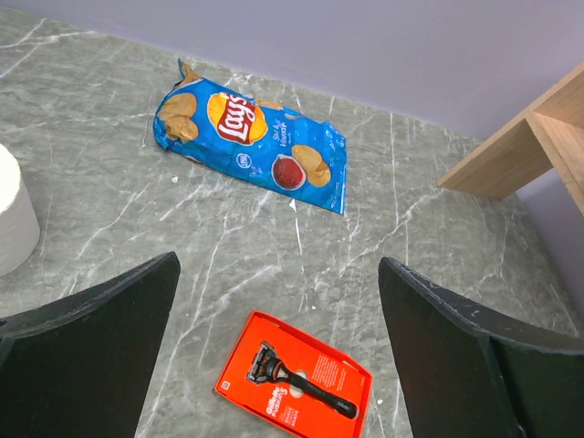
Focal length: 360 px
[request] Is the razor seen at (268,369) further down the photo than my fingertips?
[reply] Yes.
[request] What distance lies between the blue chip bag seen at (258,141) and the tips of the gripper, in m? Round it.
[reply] 0.42 metres.
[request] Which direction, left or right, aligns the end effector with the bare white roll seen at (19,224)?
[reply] Left.
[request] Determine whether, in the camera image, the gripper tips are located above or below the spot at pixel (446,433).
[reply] Above.
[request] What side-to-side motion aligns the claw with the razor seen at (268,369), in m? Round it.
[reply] Left: 0.02 metres.
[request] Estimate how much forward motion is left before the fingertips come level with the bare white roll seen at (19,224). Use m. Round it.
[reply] 0.12 metres.
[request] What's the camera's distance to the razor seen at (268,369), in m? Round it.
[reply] 0.40 metres.
